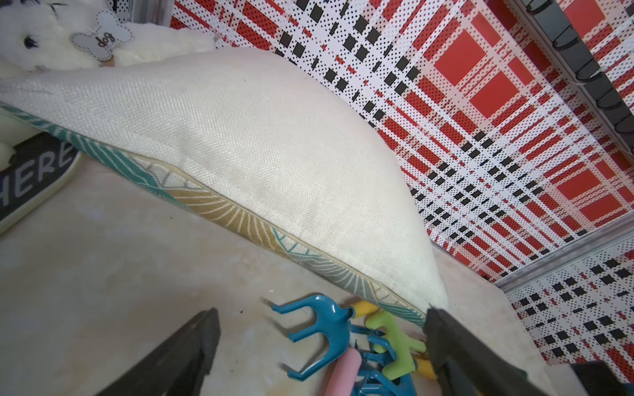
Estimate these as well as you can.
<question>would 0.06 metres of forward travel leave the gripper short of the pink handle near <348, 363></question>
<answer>Yes</answer>
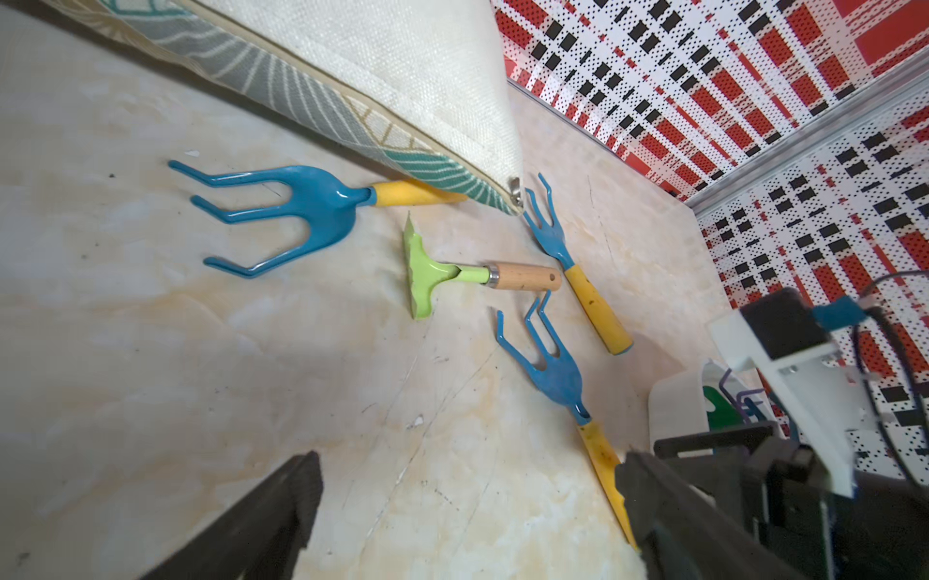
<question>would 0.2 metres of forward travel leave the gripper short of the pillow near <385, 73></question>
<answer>No</answer>
